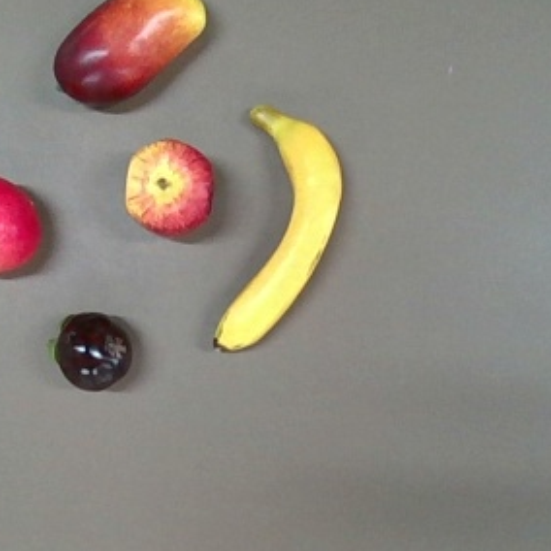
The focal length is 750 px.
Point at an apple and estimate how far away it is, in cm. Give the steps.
Pixel: (169, 198)
Edges: (169, 140), (169, 235)
Span in pixels = 235 - 140 = 95 px
Physical span: about 6.7 cm
Distance = focal length * physical span / span in pixels = 750 * 6.7 / 95 = 52.9 cm
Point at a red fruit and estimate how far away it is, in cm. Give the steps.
Pixel: (146, 24)
Edges: (97, 6), (157, 72)
Span in pixels = sqrt((157 - 97)^2 + (72 - 6)^2) = 89 px
Physical span: about 6.3 cm
Distance = focal length * physical span / span in pixels = 750 * 6.3 / 89 = 53.1 cm
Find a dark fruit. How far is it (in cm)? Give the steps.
Pixel: (92, 348)
Edges: (63, 322), (120, 379)
Span in pixels = sqrt((120 - 63)^2 + (379 - 322)^2) = 81 px
Physical span: about 6.1 cm
Distance = focal length * physical span / span in pixels = 750 * 6.1 / 81 = 56.5 cm
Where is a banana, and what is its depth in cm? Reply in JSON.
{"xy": [311, 160], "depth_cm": 56.1}
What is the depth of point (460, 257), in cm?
59.1
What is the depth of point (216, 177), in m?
0.600
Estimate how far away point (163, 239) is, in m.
0.608
